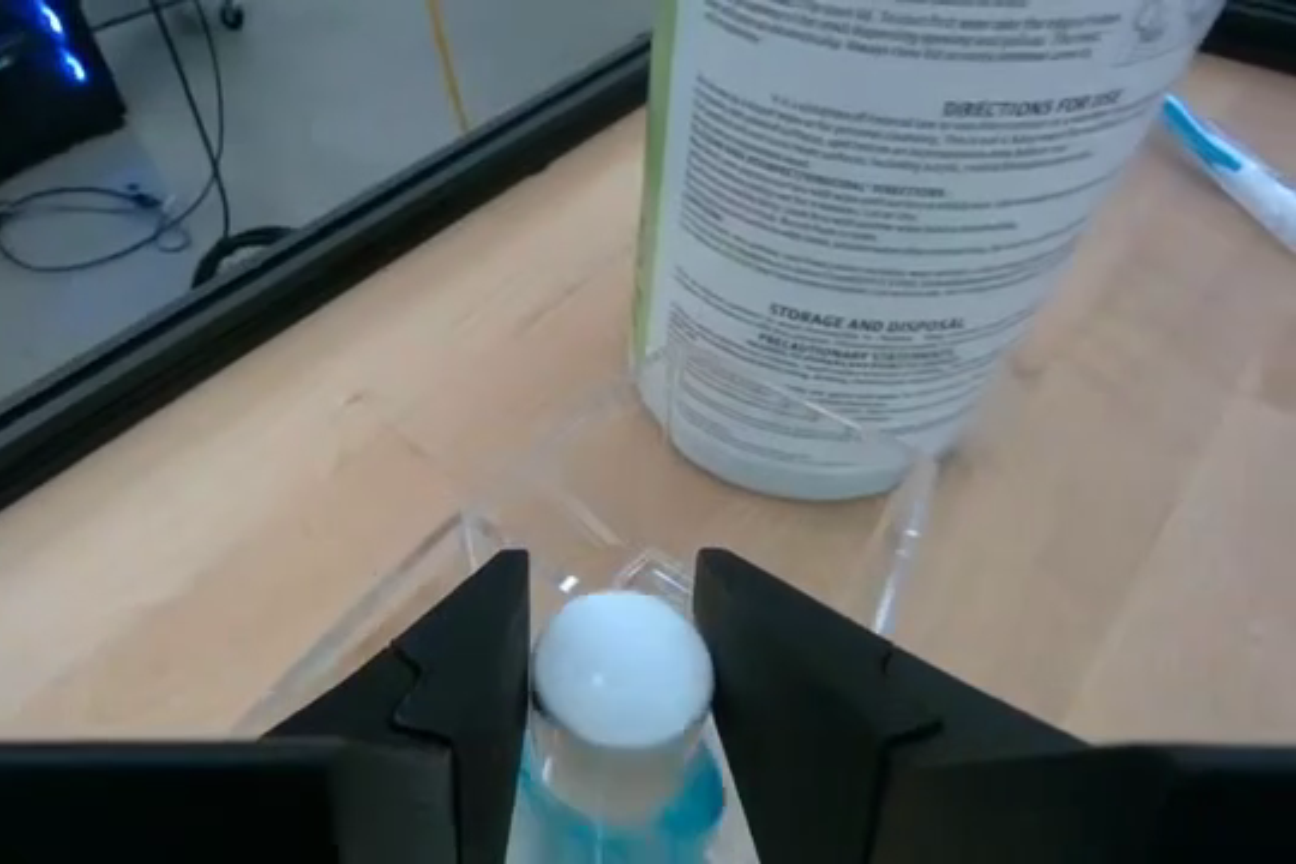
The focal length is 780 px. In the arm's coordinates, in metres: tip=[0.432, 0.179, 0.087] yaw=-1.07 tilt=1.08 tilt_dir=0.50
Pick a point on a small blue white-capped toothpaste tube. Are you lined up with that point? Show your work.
Small blue white-capped toothpaste tube: pixel (1246, 178)
Where the gripper would land, going straight down: (586, 784)
Gap right in the image ≈ 0.262 m
Gap up in the image ≈ 0.211 m
Image right, in the arm's axes = (cos(yaw), sin(yaw)) = (cos(-1.07), sin(-1.07)) = (0.480, -0.877)
Image up, in the arm's axes = (-sin(yaw), cos(yaw)) = (0.877, 0.480)
Move = gap right * image right + gap up * image up = 0.262 * (0.480, -0.877) + 0.211 * (0.877, 0.480) = (0.311, -0.128) m
Target = tip + move = (0.432, 0.179) + (0.311, -0.128) = (0.743, 0.051) m
Distance to move = sqrt(0.311^2 + (-0.128)^2) = 0.336 m
Lined up (within 0.02 m)? 0.336 >= 0.02, so no
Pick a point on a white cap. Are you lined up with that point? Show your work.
White cap: pixel (622, 661)
Where the gripper would land, going straight down: (586, 784)
Gap right in the image ≈ 0.001 m
Gap up in the image ≈ -0.017 m, after correcting for the viewing angle (in raw pixels, the point is above the landing spot)
Image right, in the arm's axes = (cos(yaw), sin(yaw)) = (cos(-1.07), sin(-1.07)) = (0.480, -0.877)
Image up, in the arm's axes = (-sin(yaw), cos(yaw)) = (0.877, 0.480)
Move = gap right * image right + gap up * image up = 0.001 * (0.480, -0.877) + (-0.017) * (0.877, 0.480) = (-0.014, -0.009) m
Target = tip + move = (0.432, 0.179) + (-0.014, -0.009) = (0.418, 0.170) m
Distance to move = sqrt((-0.014)^2 + (-0.009)^2) = 0.017 m
Lined up (within 0.02 m)? 0.017 < 0.02, so yes
